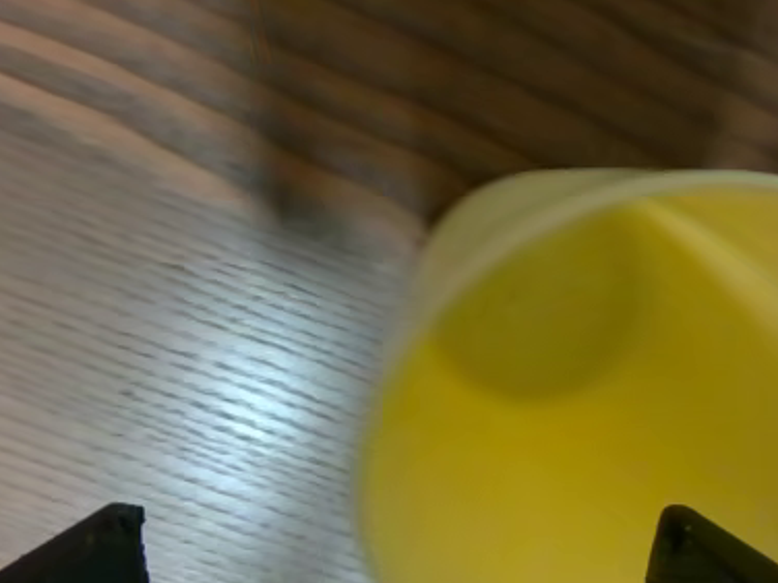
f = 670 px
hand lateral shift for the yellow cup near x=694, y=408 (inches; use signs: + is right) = 2
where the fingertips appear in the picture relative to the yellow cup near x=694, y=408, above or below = below
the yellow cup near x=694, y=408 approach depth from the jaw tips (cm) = 3
